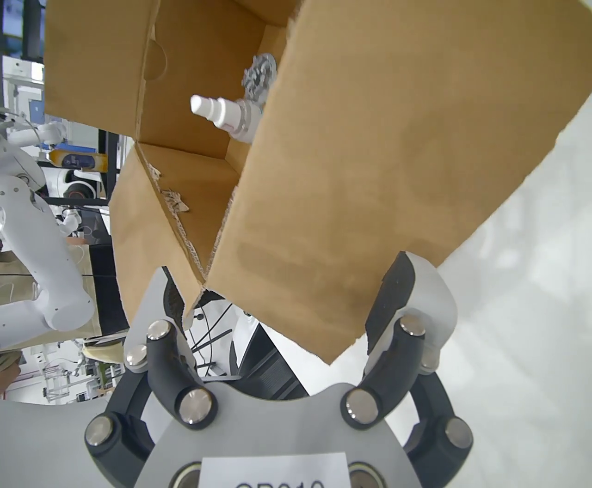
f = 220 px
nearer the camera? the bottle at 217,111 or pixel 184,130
The bottle at 217,111
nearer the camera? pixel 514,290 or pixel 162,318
Pixel 162,318
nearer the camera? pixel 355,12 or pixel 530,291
Pixel 355,12
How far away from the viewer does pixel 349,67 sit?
104 mm
